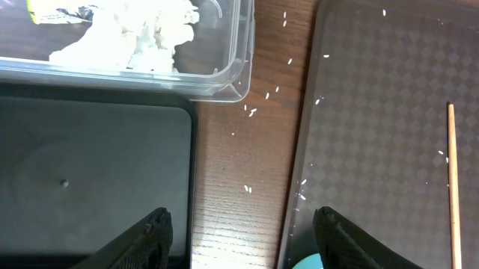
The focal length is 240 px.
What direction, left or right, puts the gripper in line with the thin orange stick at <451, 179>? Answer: right
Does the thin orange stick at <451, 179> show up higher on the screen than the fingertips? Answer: yes
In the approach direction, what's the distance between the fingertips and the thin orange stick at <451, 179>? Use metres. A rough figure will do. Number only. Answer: 0.16
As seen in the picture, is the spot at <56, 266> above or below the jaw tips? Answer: below
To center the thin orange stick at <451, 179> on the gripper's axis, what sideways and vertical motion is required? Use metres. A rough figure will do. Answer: right: 0.25; down: 0.10
